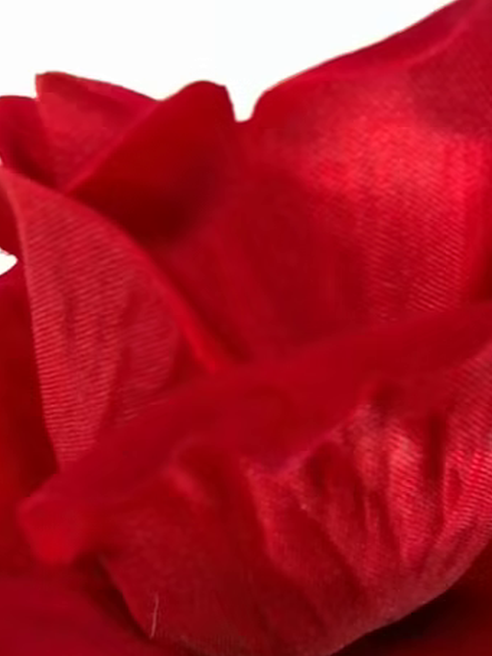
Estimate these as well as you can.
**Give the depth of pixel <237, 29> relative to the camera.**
Its depth is about 28.2 cm.

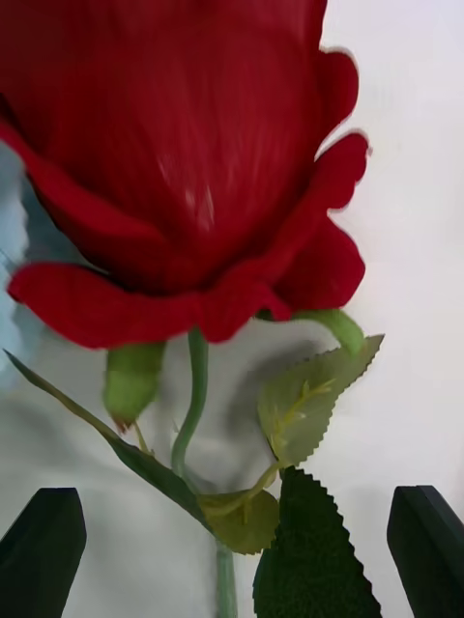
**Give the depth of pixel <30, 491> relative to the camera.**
Its depth is about 11.6 cm.

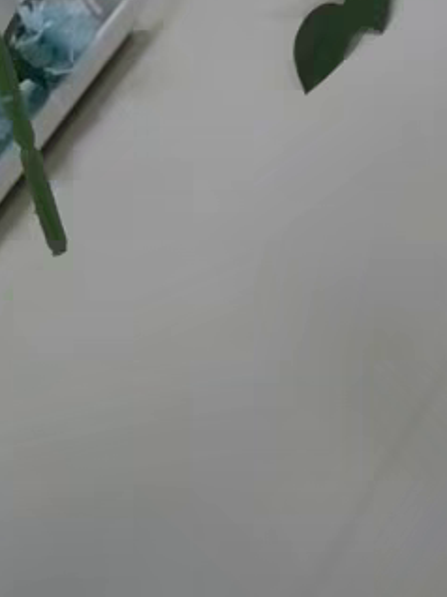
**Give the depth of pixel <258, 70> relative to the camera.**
Its depth is about 56.4 cm.

